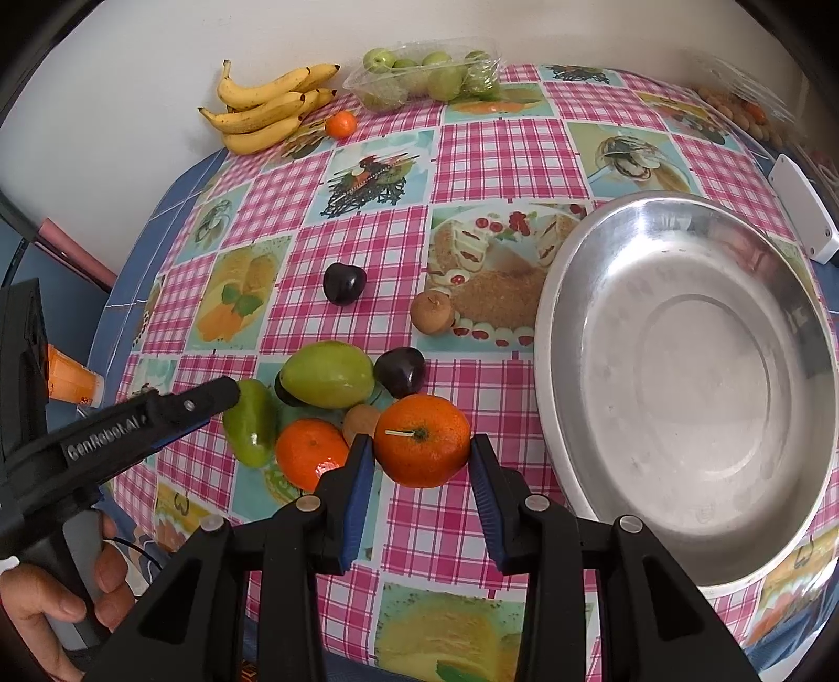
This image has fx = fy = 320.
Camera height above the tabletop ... 0.169 m
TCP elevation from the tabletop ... 0.040 m
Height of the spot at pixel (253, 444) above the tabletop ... 0.024 m
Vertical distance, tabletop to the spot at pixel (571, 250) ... 0.032 m
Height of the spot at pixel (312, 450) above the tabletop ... 0.031 m
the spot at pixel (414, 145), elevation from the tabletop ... 0.000 m
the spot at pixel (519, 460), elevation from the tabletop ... 0.000 m
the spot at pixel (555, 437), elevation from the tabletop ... 0.033 m
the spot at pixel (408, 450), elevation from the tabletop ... 0.059 m
